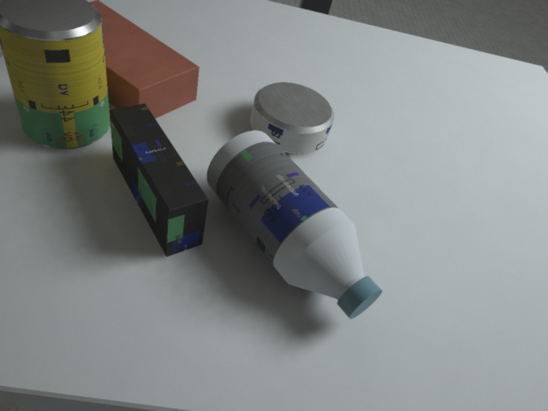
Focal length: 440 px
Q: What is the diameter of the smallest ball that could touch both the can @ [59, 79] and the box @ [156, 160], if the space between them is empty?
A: ~24 mm
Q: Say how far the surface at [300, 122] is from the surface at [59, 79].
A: ~212 mm
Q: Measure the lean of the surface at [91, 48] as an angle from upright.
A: ~0 degrees
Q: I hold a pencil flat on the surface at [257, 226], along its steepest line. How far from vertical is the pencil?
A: ~11 degrees
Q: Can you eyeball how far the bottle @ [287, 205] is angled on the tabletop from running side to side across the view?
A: ~53 degrees
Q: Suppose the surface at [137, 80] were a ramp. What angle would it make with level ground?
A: ~0 degrees
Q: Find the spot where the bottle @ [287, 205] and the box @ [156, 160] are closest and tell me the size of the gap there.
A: ~22 mm
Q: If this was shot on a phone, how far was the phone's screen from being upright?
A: ~46 degrees
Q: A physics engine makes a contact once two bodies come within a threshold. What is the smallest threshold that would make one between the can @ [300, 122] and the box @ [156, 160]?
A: ~110 mm
